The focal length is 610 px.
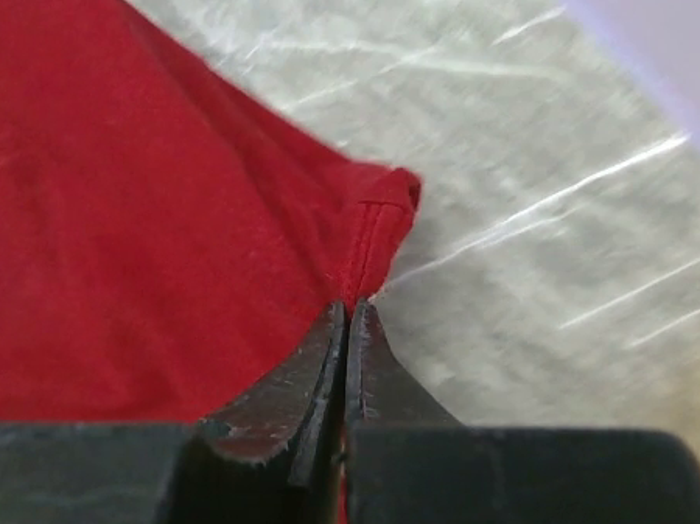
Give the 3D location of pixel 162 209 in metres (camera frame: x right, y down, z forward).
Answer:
(-0.064, -0.018, 0.210)

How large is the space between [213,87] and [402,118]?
0.227 feet

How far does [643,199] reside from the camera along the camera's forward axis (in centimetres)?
22.6

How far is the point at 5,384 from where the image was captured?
0.210m

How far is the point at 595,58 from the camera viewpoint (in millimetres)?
232

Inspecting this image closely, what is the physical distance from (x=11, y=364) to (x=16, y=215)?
0.166ft

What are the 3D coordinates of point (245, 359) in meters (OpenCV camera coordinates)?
(-0.035, 0.033, 0.208)

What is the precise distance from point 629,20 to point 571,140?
0.052 meters

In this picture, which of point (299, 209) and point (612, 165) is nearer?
point (299, 209)

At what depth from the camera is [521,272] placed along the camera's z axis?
0.222m

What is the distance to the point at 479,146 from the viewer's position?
22.6cm

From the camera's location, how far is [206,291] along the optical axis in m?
0.209

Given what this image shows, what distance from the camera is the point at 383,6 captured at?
0.758 ft

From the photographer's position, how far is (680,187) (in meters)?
0.227

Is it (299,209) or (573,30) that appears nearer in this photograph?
(299,209)

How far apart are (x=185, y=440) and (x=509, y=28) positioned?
0.761ft

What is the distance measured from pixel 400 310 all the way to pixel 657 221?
0.103 metres

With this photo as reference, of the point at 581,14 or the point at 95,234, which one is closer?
the point at 95,234

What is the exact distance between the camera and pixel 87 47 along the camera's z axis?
0.695ft

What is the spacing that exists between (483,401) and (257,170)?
0.372 feet

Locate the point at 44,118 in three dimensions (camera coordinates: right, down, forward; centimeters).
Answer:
(-10.6, -5.0, 21.2)
